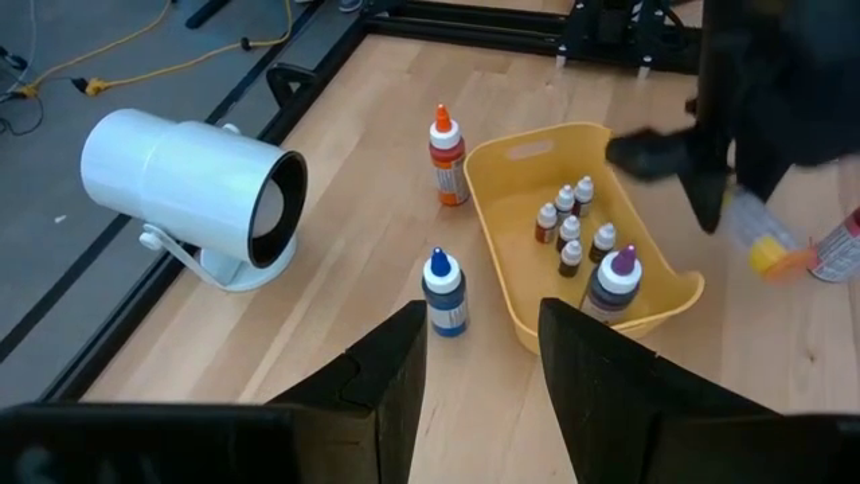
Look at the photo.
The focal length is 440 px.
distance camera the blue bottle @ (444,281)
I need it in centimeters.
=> 31.9 cm
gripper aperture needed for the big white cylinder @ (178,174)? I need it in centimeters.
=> 9.7 cm
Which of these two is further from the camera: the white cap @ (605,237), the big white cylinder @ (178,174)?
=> the white cap
